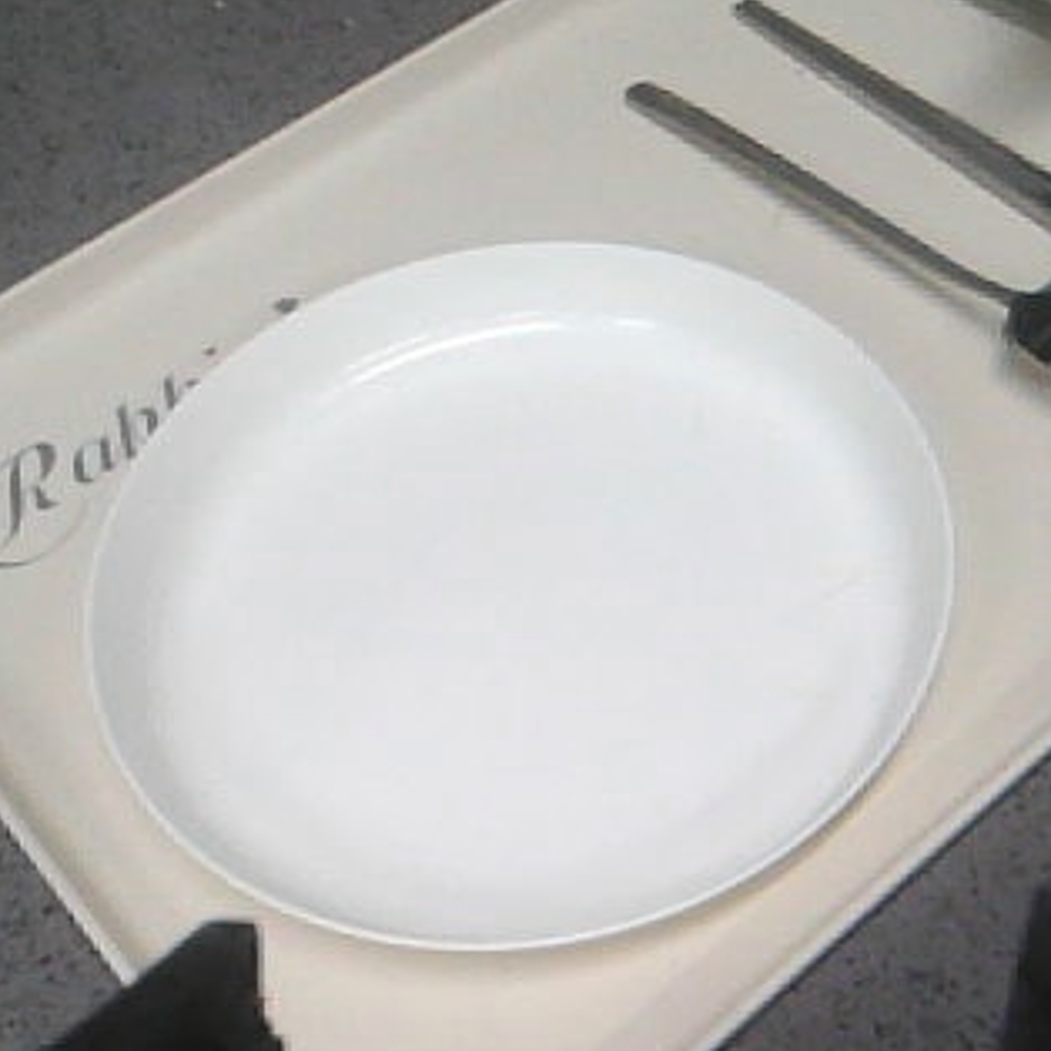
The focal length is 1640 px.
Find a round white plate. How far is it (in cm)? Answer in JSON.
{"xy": [527, 587], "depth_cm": 36.3}
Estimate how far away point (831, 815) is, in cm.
31.5
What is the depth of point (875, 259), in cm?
41.4
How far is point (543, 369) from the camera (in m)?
0.398
